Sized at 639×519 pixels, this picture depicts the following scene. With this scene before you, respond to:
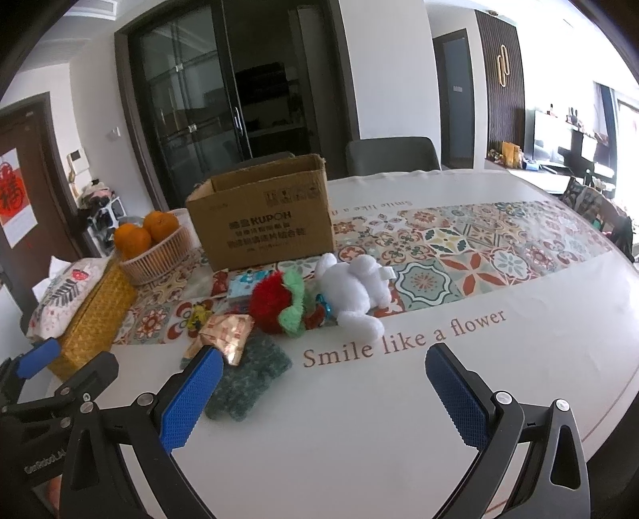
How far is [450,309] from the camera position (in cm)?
29.4

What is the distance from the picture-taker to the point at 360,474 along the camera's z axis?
0.165 metres

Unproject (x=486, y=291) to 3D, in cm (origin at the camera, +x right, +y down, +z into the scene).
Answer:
(24.0, 2.4, 30.4)

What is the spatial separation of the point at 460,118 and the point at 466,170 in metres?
2.444

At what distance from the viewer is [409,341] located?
0.270m

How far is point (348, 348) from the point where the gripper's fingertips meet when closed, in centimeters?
15.8

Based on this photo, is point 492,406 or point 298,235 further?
point 298,235

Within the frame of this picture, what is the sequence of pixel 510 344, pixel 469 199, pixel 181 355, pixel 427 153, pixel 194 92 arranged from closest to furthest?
pixel 510 344 → pixel 181 355 → pixel 469 199 → pixel 427 153 → pixel 194 92

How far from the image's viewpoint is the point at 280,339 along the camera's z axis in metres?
0.300

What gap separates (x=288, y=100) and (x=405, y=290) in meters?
3.509

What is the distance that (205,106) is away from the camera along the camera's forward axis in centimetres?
121.8

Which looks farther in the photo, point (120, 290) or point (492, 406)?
point (120, 290)

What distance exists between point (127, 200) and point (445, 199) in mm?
2071

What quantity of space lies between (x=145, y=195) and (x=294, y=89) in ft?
8.259

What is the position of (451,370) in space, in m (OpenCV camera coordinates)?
(0.050, 0.037, 0.081)

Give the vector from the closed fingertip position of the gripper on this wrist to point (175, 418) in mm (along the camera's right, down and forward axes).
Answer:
(-51, 12, -67)

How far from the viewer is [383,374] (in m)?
0.244

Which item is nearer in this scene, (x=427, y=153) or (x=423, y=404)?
(x=423, y=404)

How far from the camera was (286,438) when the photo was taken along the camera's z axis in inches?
7.95

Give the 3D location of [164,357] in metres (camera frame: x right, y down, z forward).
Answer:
(-0.233, 0.122, 0.292)

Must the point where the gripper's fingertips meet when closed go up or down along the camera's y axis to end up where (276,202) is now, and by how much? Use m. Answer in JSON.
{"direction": "up", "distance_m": 0.145}

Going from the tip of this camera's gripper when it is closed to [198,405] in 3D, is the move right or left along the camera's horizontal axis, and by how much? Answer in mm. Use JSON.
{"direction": "left", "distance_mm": 51}

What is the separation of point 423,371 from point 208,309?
0.322 m

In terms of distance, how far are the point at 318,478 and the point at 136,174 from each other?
6.600 ft

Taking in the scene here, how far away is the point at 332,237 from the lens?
40.5 centimetres

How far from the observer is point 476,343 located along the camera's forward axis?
0.811 feet

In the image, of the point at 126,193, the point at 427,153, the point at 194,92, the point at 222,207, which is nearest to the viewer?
the point at 222,207
